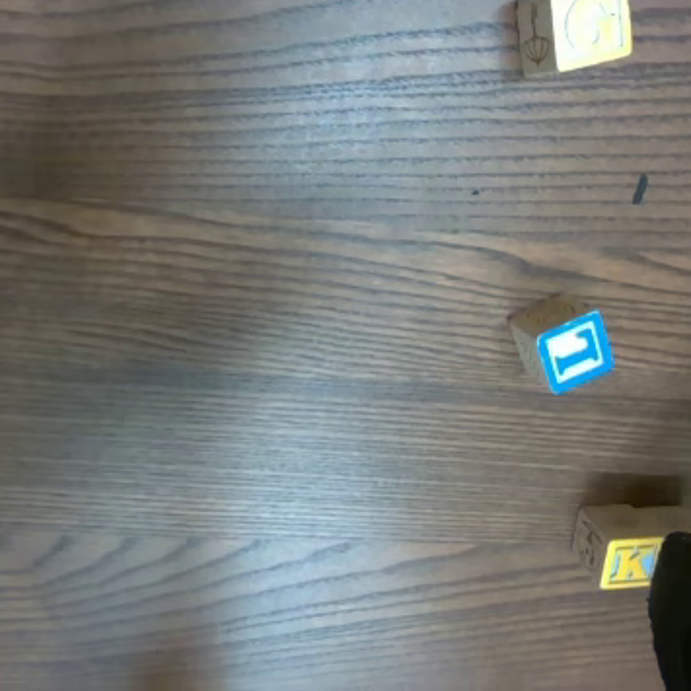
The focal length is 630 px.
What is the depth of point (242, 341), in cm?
28.8
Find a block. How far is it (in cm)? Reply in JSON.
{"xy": [573, 22], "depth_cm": 23.2}
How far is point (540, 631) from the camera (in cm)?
36.6
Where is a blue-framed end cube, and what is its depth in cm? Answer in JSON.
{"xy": [573, 347], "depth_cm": 27.5}
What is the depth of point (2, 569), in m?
0.312
